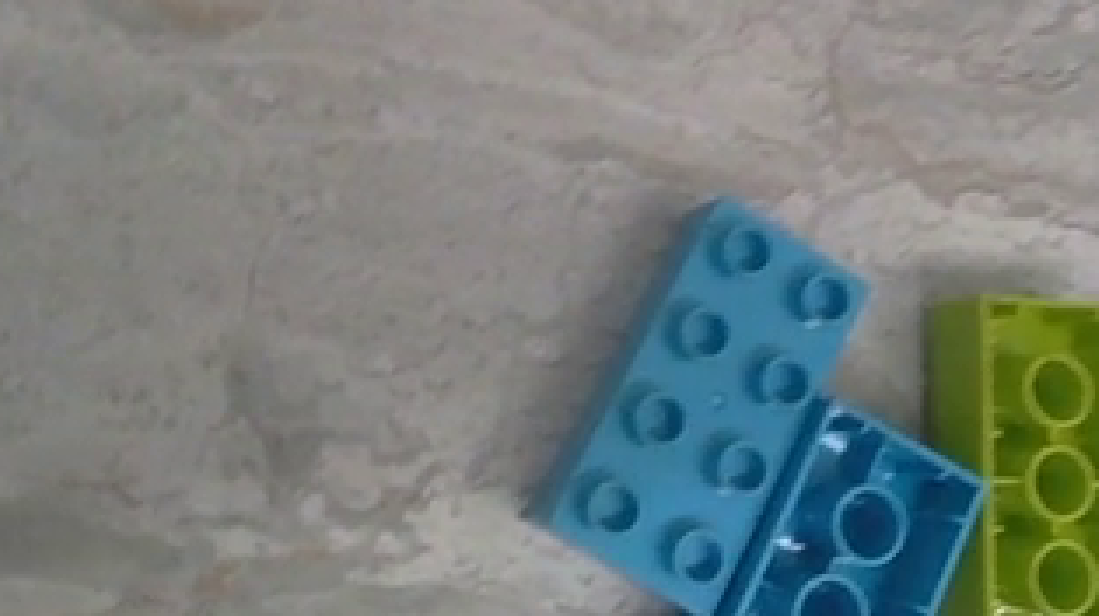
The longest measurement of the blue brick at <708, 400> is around 6 cm.
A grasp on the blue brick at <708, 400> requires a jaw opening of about 3 cm.
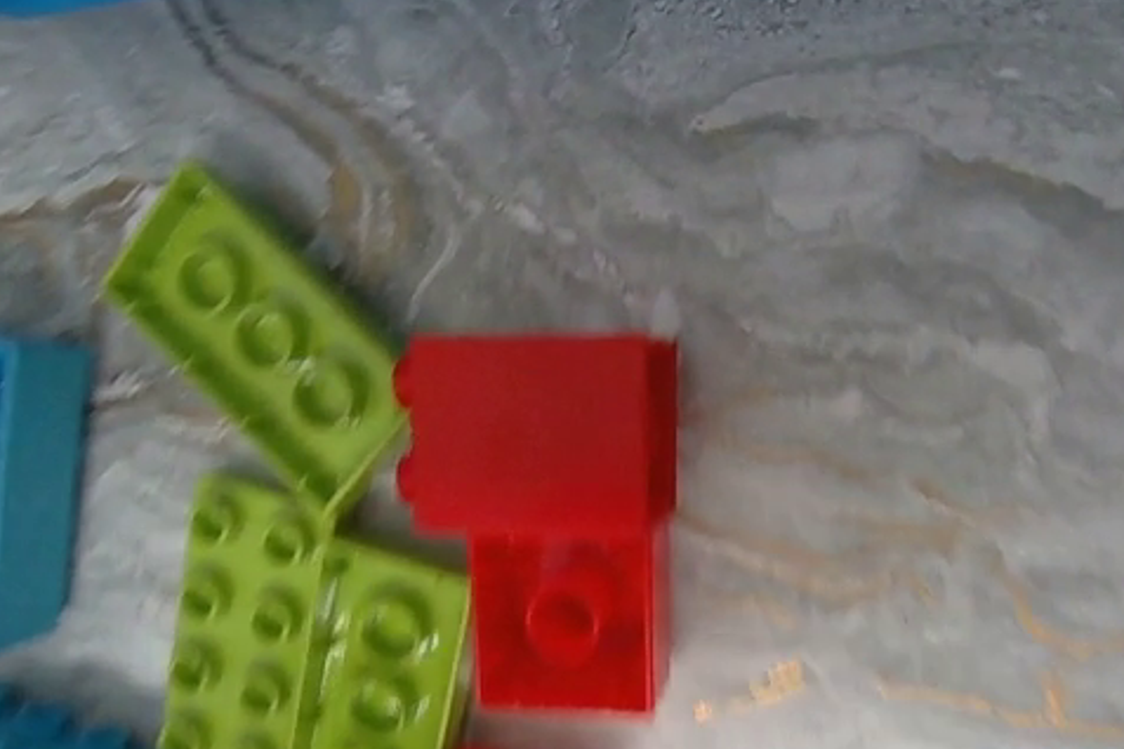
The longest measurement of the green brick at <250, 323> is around 6 cm.
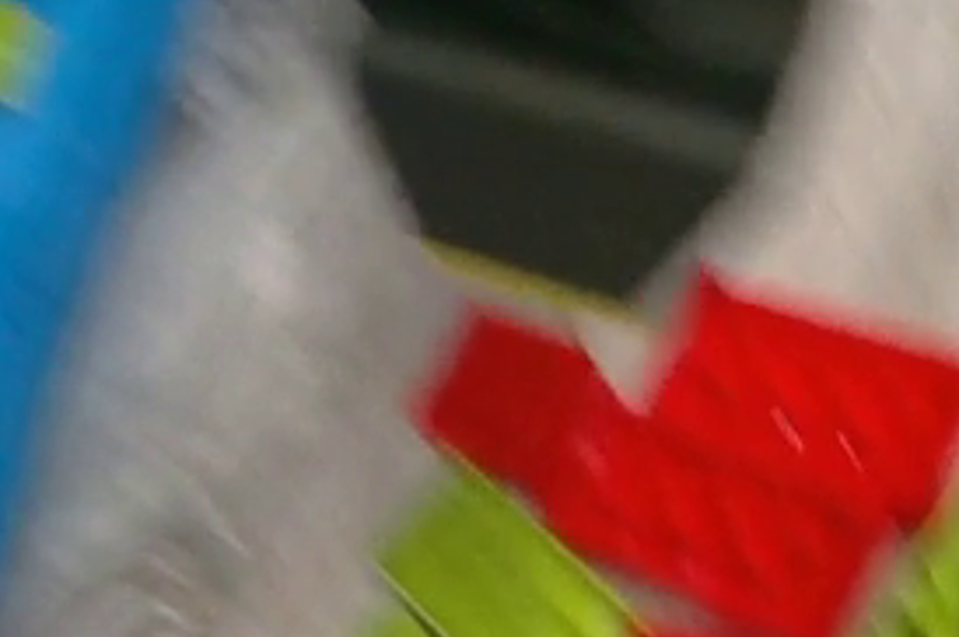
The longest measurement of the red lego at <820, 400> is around 6 cm.
